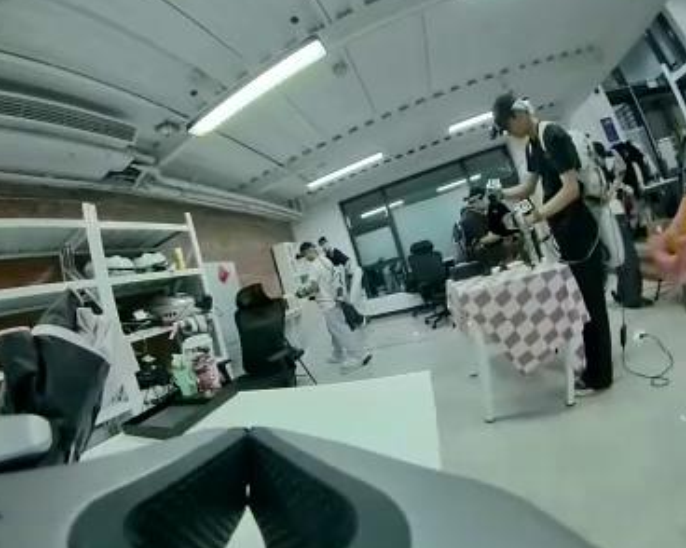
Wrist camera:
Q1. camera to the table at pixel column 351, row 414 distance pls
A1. 56 centimeters

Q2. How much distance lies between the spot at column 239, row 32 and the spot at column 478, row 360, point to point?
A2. 268 centimeters

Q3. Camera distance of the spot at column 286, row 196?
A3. 518 centimeters

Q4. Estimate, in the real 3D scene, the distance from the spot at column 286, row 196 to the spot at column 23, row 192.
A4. 421 centimeters

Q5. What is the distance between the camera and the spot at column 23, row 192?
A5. 131 centimeters

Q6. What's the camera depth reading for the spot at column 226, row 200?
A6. 366 centimeters

